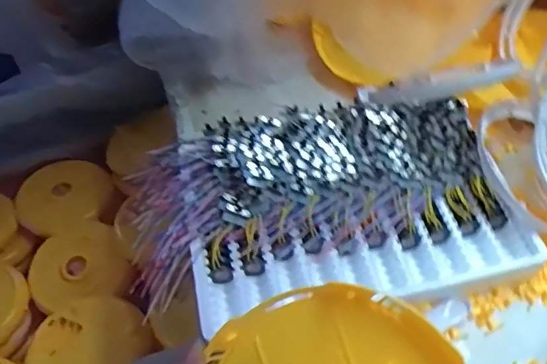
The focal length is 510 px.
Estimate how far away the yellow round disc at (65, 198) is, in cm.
99.7
